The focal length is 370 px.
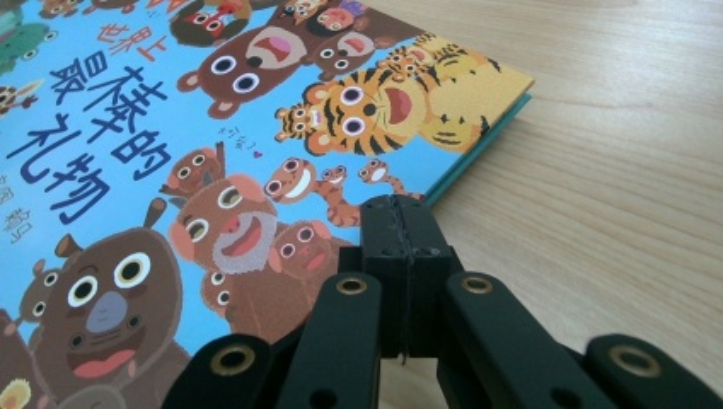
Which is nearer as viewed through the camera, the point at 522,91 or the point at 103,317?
the point at 103,317

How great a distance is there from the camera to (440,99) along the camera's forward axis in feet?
0.442

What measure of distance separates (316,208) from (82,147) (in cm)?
10.7

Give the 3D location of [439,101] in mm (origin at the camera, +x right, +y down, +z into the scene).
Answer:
(29, -38, 135)

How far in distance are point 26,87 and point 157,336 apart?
0.513 feet

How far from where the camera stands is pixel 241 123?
14.2 cm

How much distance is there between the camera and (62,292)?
11.7 cm

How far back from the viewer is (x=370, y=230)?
83 mm

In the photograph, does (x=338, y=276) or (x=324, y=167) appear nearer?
(x=338, y=276)

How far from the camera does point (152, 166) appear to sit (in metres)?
0.137

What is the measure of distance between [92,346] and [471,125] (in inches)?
5.41

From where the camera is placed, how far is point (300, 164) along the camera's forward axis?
13.0 centimetres

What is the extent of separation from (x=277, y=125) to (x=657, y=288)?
0.134m

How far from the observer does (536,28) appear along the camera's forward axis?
6.67 inches

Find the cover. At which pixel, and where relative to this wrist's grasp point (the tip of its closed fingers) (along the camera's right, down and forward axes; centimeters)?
(171, 145), offset (-8.1, -3.1, 2.9)

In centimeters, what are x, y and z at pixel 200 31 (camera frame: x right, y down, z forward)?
(-7.5, -8.2, 17.3)

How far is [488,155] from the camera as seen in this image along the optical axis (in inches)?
5.47
